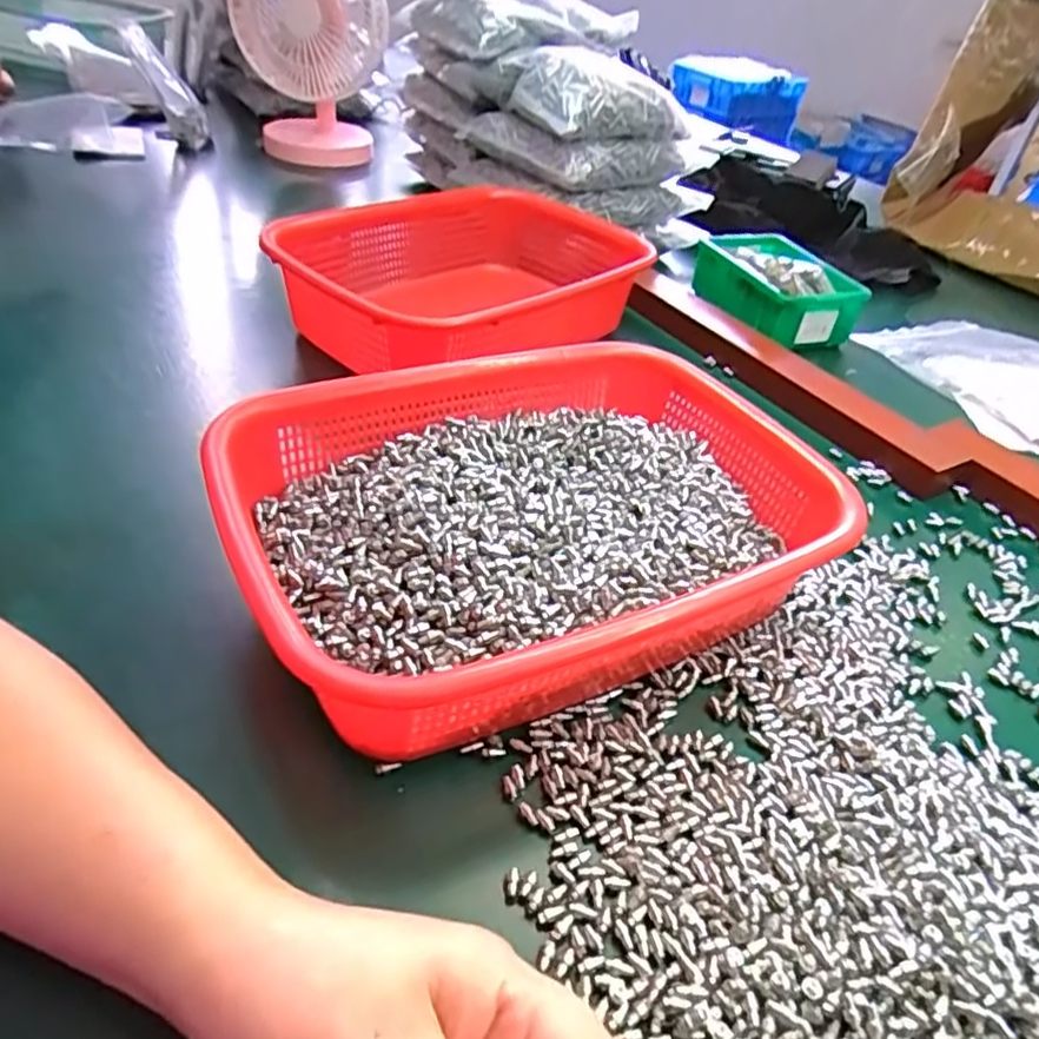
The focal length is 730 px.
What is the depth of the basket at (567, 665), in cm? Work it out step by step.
Opposite edges: (263, 637), (818, 453)
Real size ~ 29.6 cm
Apparent size = sqrt((818 - 263)**2 + (637 - 453)**2) = 585 px
Depth = focal length * real size / apparent size = 730 * 29.6 / 585 = 36.9 cm
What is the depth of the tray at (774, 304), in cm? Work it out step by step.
Opposite edges: (699, 242), (851, 331)
Real size ~ 16.5 cm
Apparent size = sqrt((851 - 699)**2 + (331 - 242)**2) = 176 px
Depth = focal length * real size / apparent size = 730 * 16.5 / 176 = 68.4 cm
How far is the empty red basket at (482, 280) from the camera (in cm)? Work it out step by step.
Opposite edges: (287, 302), (652, 248)
Real size ~ 30.2 cm
Apparent size = sqrt((652 - 287)**2 + (302 - 248)**2) = 369 px
Depth = focal length * real size / apparent size = 730 * 30.2 / 369 = 59.7 cm
